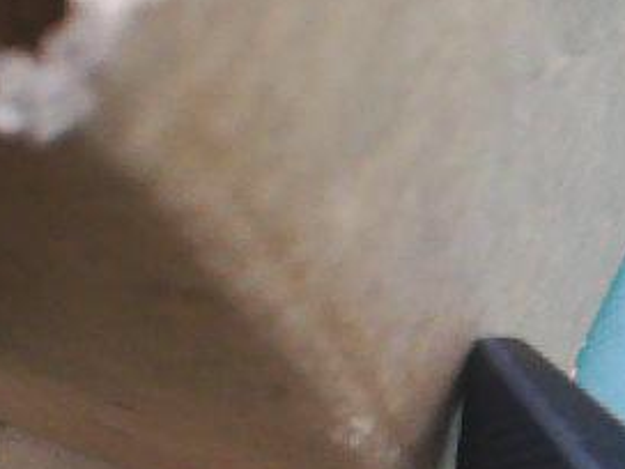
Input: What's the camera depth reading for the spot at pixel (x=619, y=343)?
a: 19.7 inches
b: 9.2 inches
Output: b
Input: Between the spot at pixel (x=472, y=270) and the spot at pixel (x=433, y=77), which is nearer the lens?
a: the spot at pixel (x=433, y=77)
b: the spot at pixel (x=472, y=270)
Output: a
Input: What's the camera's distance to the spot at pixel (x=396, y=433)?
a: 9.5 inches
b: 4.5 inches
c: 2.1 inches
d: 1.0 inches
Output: b
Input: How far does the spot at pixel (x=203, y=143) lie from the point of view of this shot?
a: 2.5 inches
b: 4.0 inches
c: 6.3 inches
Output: a
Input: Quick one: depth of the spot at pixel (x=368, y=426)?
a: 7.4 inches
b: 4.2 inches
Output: b
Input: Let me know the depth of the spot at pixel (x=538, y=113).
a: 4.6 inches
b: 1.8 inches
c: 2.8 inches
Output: a
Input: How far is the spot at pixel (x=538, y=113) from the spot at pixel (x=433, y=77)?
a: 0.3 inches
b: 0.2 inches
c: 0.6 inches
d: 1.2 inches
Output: d
